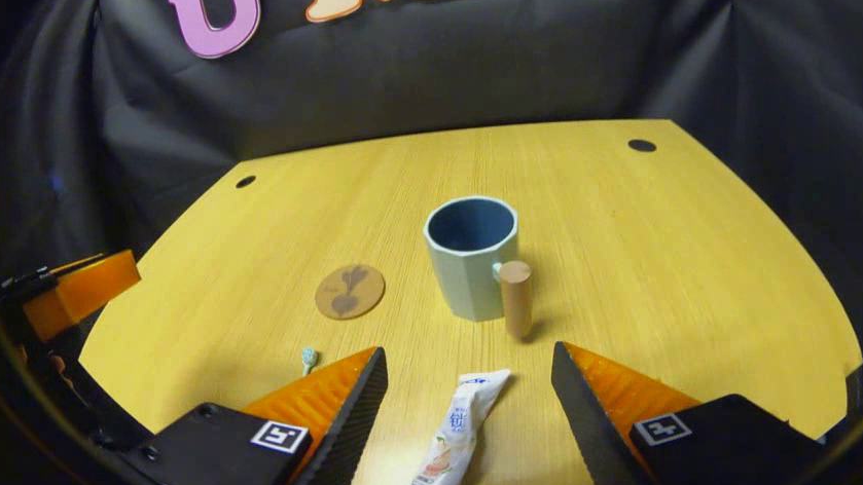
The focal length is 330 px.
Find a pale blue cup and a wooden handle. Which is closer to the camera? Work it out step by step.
Pale blue cup: pixel (469, 230), depth ≈ 30.6 cm
Wooden handle: pixel (514, 271), depth ≈ 21.4 cm
Comparison: 21.4 < 30.6
Closer to the camera: wooden handle
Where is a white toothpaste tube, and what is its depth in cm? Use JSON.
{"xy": [451, 454], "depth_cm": 15.1}
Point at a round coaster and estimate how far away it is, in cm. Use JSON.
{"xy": [350, 292], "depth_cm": 33.1}
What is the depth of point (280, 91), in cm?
61.2
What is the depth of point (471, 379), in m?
0.22
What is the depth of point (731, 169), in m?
0.70
